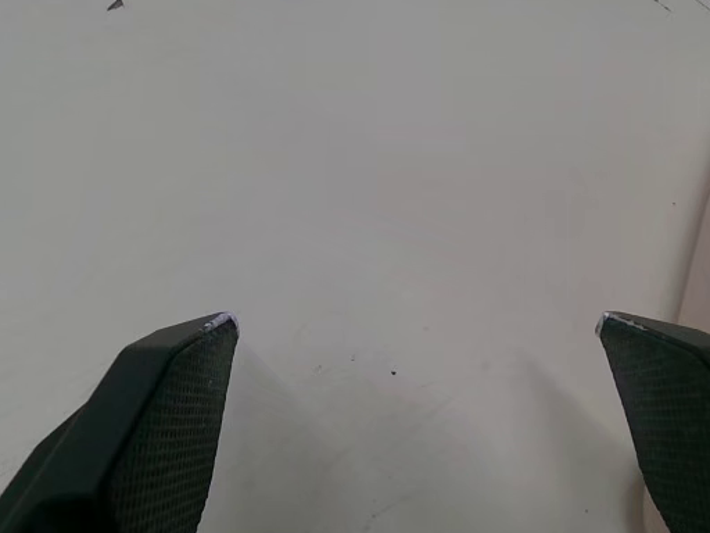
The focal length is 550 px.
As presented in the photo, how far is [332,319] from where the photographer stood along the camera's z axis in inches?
5.38

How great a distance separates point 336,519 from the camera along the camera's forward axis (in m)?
0.113

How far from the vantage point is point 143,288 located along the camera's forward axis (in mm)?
132

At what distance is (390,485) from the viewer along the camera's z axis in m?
0.119

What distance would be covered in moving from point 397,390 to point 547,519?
0.147ft

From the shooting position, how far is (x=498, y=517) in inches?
4.72

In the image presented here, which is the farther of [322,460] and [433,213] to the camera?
[433,213]

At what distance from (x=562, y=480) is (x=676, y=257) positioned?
8.6 centimetres

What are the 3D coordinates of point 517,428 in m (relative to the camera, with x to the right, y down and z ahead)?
(0.040, 0.040, 0.131)

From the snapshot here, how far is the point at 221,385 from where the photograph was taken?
3.69 inches

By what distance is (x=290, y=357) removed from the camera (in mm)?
130

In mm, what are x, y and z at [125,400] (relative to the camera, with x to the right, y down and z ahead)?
(-27, 16, 66)

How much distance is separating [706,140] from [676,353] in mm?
165

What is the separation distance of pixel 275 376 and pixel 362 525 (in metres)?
0.037

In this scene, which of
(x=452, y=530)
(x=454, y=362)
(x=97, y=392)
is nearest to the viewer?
(x=97, y=392)

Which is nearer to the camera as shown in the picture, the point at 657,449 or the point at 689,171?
the point at 657,449

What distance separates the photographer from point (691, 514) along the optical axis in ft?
0.234

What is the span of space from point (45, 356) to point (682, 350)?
0.124 meters

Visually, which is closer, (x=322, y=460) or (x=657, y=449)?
(x=657, y=449)

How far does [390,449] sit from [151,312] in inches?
2.51

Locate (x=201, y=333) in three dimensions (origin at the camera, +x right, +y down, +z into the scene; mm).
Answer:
(-24, 11, 85)

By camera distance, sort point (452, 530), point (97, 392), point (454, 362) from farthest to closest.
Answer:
1. point (454, 362)
2. point (452, 530)
3. point (97, 392)

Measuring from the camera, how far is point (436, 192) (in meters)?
0.164
